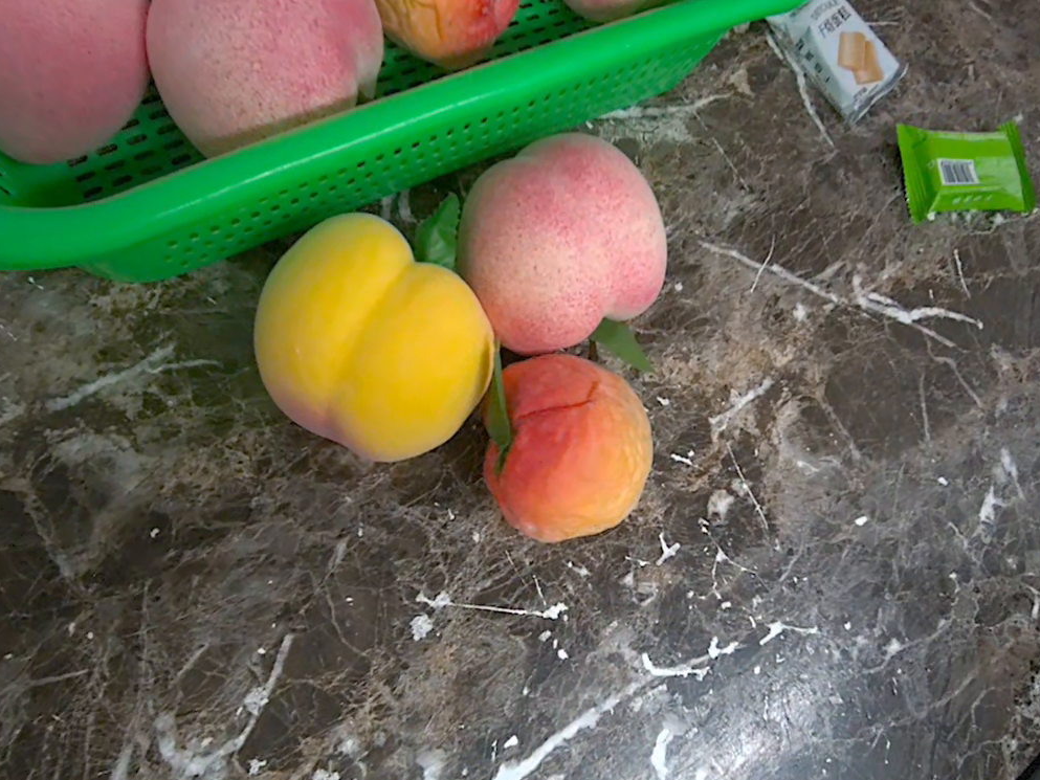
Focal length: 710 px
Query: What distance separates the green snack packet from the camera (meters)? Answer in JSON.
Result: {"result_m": 0.397}
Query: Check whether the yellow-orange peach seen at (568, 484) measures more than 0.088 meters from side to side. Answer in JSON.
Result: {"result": false}
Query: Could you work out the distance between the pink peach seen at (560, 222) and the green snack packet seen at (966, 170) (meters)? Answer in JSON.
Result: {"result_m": 0.273}
